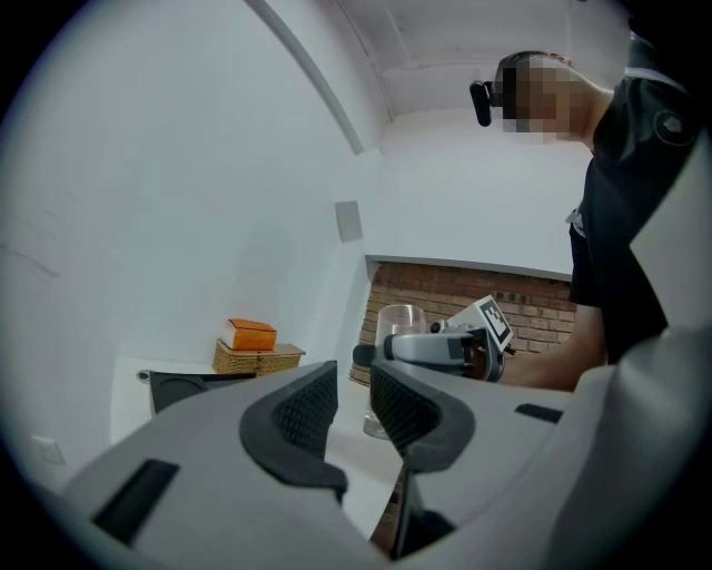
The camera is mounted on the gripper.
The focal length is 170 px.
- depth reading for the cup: 0.161 m
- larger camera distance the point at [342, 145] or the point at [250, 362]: the point at [342, 145]
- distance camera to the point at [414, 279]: 0.922 m
